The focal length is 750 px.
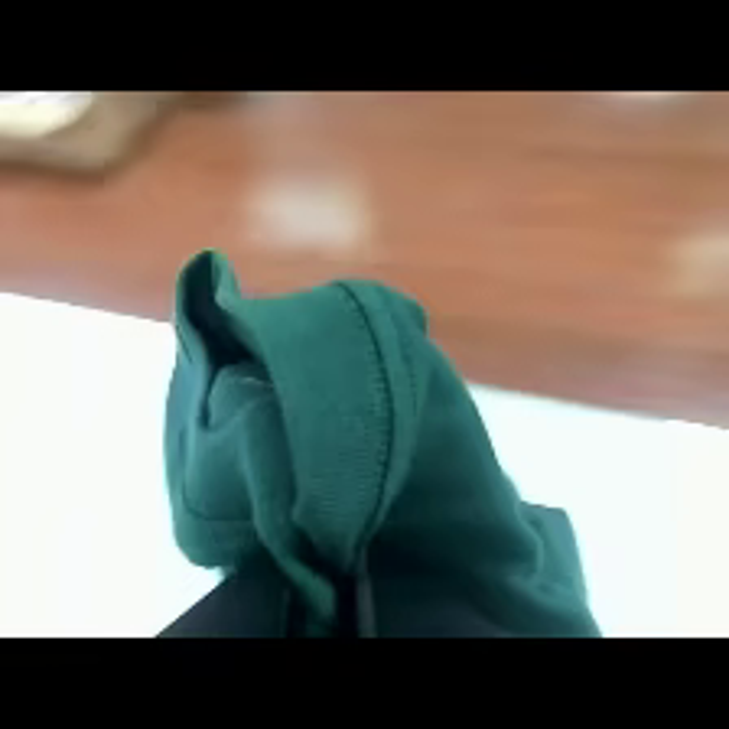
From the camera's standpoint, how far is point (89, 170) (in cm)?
86.7
